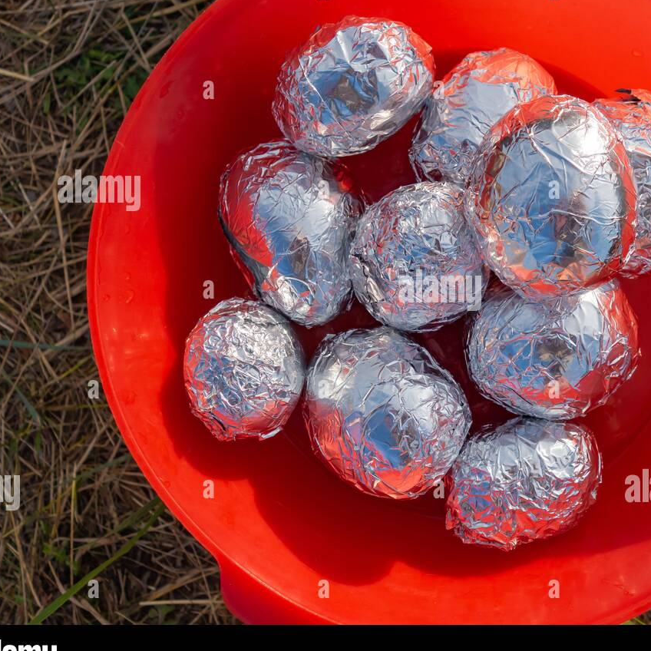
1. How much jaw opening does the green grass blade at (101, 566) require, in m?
0.004
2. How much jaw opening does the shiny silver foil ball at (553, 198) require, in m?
0.074
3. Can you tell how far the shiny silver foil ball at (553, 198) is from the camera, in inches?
19.7
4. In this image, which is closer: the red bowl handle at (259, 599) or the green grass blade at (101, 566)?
red bowl handle
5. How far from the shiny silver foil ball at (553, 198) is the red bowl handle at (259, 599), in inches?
9.4
